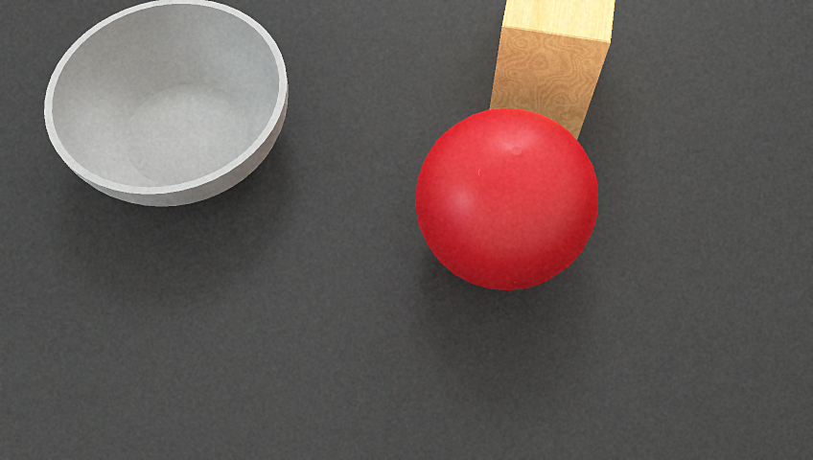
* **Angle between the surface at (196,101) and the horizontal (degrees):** 0°
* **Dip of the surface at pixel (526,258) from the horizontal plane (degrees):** 64°
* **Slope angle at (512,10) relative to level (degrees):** 0°
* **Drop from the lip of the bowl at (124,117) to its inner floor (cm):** 3 cm
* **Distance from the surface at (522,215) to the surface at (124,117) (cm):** 18 cm
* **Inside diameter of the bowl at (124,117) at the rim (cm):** 9 cm
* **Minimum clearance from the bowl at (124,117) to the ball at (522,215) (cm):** 6 cm
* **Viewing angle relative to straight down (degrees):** 27°
